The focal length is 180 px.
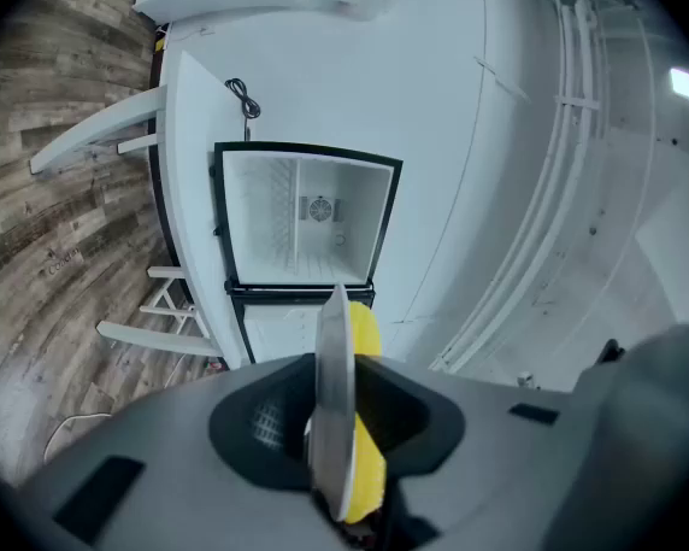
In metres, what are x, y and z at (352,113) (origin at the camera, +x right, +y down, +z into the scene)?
(0.047, -0.854, 0.760)

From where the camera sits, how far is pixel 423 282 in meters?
1.69

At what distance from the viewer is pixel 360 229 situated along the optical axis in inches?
24.60

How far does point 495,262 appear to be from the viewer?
5.735ft

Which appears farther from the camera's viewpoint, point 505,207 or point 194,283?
point 505,207

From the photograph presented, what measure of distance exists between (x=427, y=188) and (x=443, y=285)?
1.07 m

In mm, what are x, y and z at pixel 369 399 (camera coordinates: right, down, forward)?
(15, 72, 95)

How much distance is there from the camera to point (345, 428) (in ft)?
0.28

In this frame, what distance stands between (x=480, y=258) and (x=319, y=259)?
5.989 ft

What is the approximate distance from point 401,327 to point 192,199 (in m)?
2.18

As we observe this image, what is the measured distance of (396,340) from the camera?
7.399 ft

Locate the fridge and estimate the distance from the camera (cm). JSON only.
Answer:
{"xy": [305, 216], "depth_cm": 65.0}

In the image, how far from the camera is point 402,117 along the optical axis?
824 mm

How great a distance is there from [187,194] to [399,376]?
44.3 centimetres

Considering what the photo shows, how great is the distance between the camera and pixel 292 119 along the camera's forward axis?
0.71m

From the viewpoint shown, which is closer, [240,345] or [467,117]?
[240,345]

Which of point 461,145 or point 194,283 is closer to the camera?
point 194,283

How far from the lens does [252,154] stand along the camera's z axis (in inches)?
13.20
